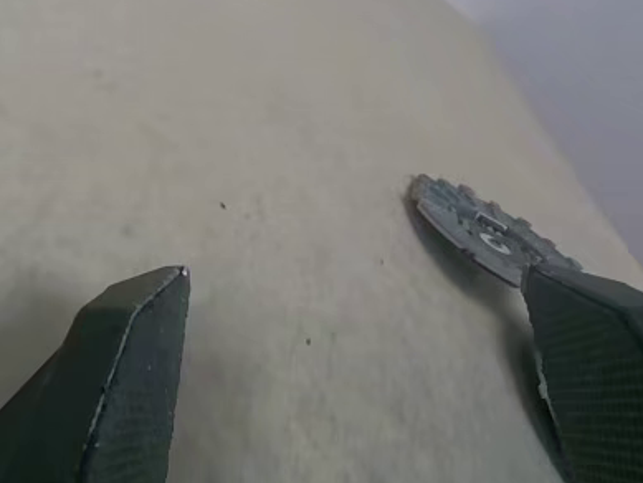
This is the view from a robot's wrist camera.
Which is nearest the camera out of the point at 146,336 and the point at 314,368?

The point at 146,336.

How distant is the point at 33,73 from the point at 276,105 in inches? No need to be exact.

~4 inches.

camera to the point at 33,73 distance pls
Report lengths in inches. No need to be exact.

~6 inches.

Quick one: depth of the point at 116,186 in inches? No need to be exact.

~6 inches.

